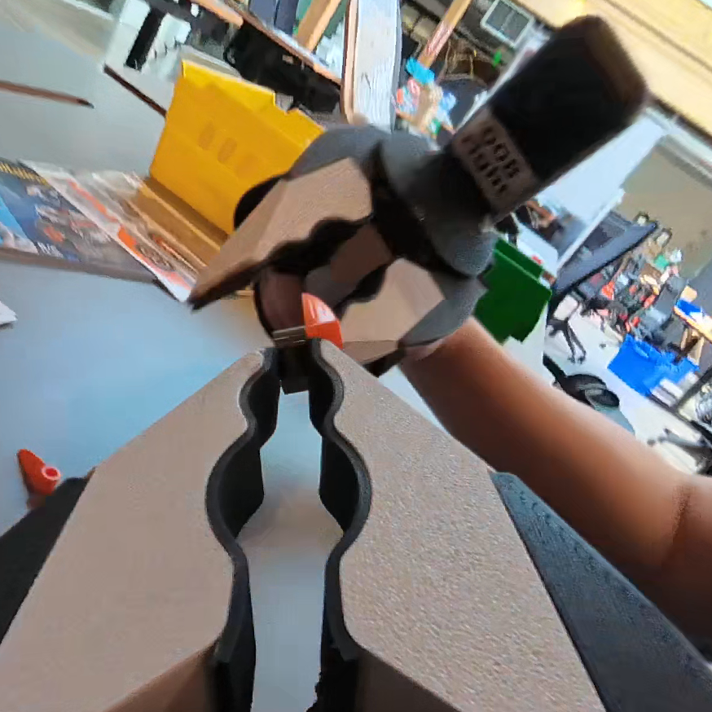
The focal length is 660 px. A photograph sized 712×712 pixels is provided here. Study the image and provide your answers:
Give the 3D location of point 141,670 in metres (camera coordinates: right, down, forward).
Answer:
(-0.023, 0.033, 0.064)

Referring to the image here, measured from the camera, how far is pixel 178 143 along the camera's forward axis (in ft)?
1.94

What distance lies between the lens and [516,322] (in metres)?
0.88

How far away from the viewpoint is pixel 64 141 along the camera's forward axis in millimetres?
556

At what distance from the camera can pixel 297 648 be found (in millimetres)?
245

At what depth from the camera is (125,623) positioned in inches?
2.73

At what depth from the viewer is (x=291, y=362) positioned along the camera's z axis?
142 mm

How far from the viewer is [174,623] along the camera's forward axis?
0.07 metres

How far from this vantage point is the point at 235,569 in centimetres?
7.8

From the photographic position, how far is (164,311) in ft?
1.34
